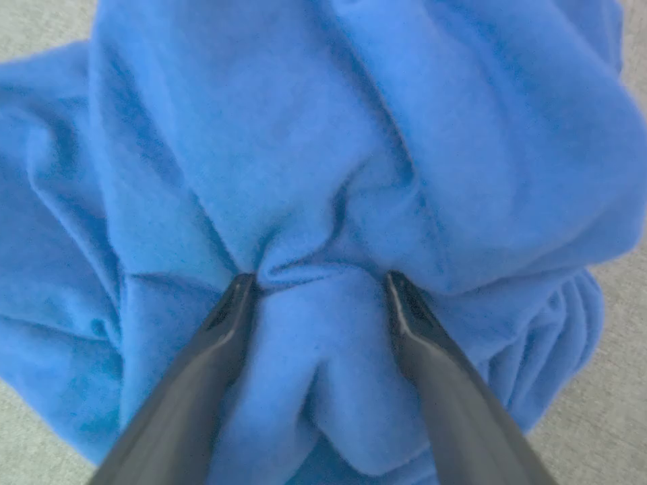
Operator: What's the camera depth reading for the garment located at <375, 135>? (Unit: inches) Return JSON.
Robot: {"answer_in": 3.5}
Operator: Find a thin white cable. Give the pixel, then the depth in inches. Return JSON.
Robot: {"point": null, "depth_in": null}
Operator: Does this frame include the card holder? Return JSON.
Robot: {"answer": false}
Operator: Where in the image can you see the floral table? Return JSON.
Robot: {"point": null}
